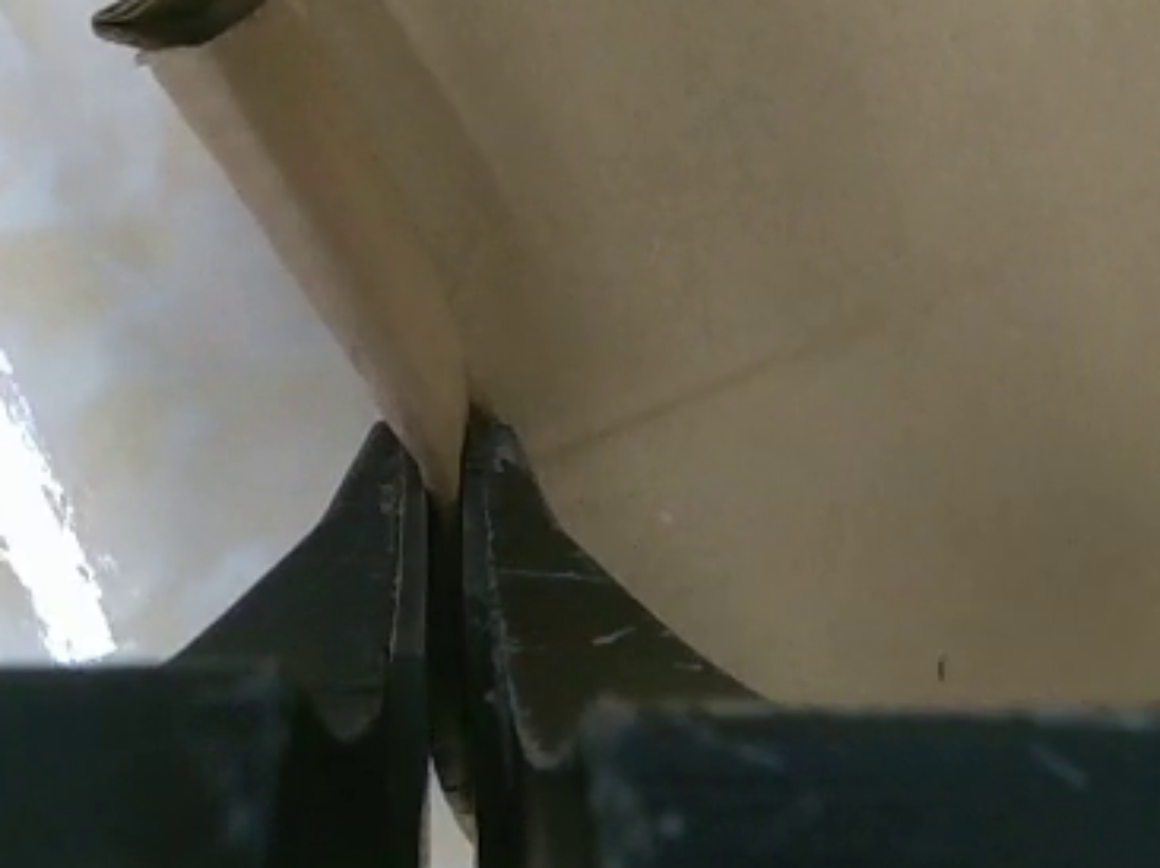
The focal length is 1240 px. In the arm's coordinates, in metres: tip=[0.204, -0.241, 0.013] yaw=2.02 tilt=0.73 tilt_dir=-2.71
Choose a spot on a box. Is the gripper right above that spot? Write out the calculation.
Box: at (863, 90)
Spot straight below the gripper: (455, 450)
Gap right in the image ≈ 0.047 m
Gap up in the image ≈ 0.043 m
Image right, in the arm's axes = (cos(yaw), sin(yaw)) = (cos(2.02), sin(2.02)) = (-0.434, 0.901)
Image up, in the arm's axes = (-sin(yaw), cos(yaw)) = (-0.901, -0.434)
Move = gap right · image right + gap up · image up = 0.047 · (-0.434, 0.901) + 0.043 · (-0.901, -0.434) = (-0.059, 0.024) m
Goal = tip + move = (0.204, -0.241) + (-0.059, 0.024) = (0.145, -0.217) m
Length of the move = √((-0.059)² + 0.024²) = 0.064 m
Lined up (within 0.02 m)? 0.064 ≥ 0.02, so no
